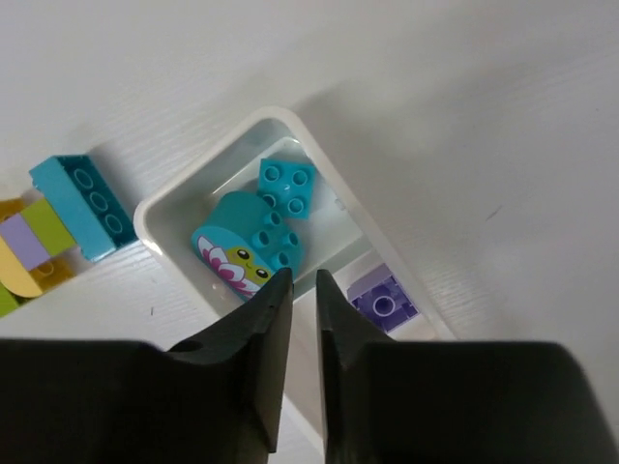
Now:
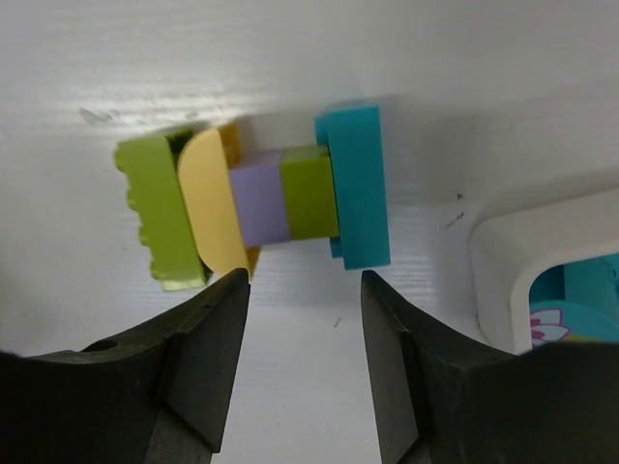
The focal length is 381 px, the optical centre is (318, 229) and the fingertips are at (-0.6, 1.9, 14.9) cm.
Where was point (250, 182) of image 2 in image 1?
[10, 229]
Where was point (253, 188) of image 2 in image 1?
[15, 233]
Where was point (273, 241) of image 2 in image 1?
[41, 261]
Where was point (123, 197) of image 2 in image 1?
out of view
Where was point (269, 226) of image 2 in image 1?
[34, 253]
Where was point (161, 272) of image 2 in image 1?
out of view
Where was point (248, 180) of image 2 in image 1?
[9, 228]
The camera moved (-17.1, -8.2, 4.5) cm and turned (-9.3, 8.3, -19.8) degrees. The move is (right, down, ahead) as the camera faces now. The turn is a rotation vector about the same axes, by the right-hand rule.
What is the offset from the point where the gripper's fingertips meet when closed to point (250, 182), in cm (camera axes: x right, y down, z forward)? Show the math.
Match in image 1: (10, 229)
Lens distortion: small
Without the rotation = (10, 229) rotated by (9.3, -8.3, 19.8) degrees = (-74, 27)
Shift in x = -74 − 250 = -324 px
Pixels from centre = -74 − 318 = -392 px
Depth = (focal length × move right − pixels from centre × move ahead) / shift = (381 × (-17.1) − (-392) × 4.5) / (-324) = (-6515.1 − (-1764)) / (-324) = -4751.1 / (-324) = 14.7 cm
Right of the camera = (x − centre x) × depth / focal length = (250 − 318) × 14.7 / 381 = -2.6 cm
Down from the camera = (y − centre y) × depth / focal length = (182 − 229) × 14.7 / 381 = -1.8 cm
From the fingertips = (right, down, depth) − fingertips = (-2.6, -1.8, 14.7) − (-0.6, 1.9, 14.9) = (-2.0, -3.7, -0.2) cm
Between the fingers? no
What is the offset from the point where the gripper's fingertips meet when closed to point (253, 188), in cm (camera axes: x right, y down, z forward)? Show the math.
Match in image 1: (15, 233)
Lens distortion: small
Without the rotation = (15, 233) rotated by (9.3, -8.3, 19.8) degrees = (-69, 35)
Shift in x = -69 − 253 = -322 px
Pixels from centre = -69 − 318 = -387 px
Depth = (focal length × move right − pixels from centre × move ahead) / shift = (381 × (-17.1) − (-387) × 4.5) / (-322) = (-6515.1 − (-1741.5)) / (-322) = -4773.6 / (-322) = 14.8 cm
Right of the camera = (x − centre x) × depth / focal length = (253 − 318) × 14.8 / 381 = -2.5 cm
Down from the camera = (y − centre y) × depth / focal length = (188 − 229) × 14.8 / 381 = -1.6 cm
From the fingertips = (right, down, depth) − fingertips = (-2.5, -1.6, 14.8) − (-0.6, 1.9, 14.9) = (-1.9, -3.5, -0.1) cm
Between the fingers? no
